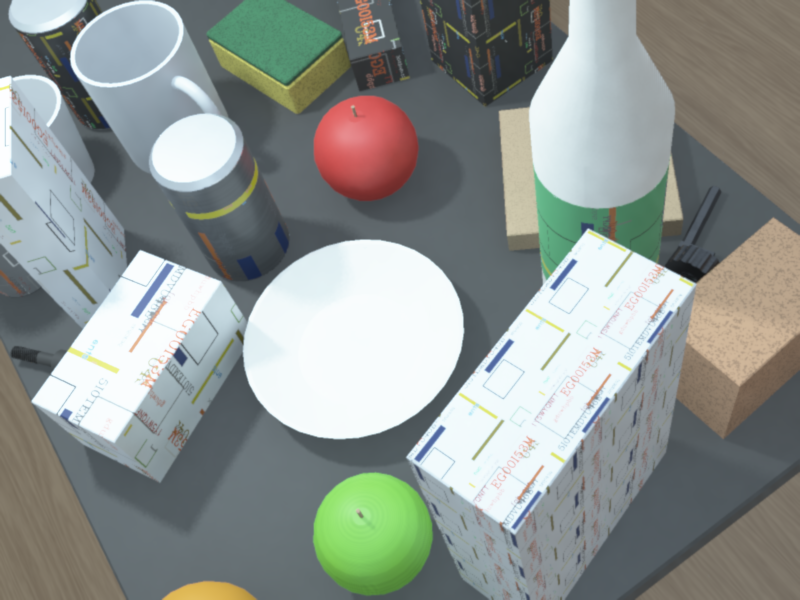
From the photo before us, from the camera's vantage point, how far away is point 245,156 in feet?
2.06

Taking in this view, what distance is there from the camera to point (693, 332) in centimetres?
54.2

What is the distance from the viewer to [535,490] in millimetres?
381

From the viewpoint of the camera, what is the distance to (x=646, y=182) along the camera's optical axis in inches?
19.75

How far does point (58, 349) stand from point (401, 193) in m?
0.29

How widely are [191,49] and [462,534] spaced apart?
452mm

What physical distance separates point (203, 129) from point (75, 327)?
0.20 metres

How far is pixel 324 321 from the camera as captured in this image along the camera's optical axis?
0.68 metres

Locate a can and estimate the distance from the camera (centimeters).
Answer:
(220,196), 62.4 centimeters

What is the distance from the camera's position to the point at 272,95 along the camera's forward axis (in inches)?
31.43

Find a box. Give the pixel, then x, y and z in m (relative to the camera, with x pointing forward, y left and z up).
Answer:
(558, 423), at (0.394, -0.067, -0.052)

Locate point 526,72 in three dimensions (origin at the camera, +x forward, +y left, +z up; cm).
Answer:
(76.2, -10.3, 18.5)

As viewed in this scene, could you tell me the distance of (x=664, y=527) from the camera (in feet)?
1.86

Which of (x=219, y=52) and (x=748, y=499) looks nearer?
(x=748, y=499)

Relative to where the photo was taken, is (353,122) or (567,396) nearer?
(567,396)

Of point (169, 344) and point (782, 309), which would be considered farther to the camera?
point (169, 344)

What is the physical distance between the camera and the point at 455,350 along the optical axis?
62.5 centimetres

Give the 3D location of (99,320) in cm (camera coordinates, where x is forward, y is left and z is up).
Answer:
(62.6, 20.1, -1.4)

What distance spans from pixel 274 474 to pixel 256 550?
0.05 m
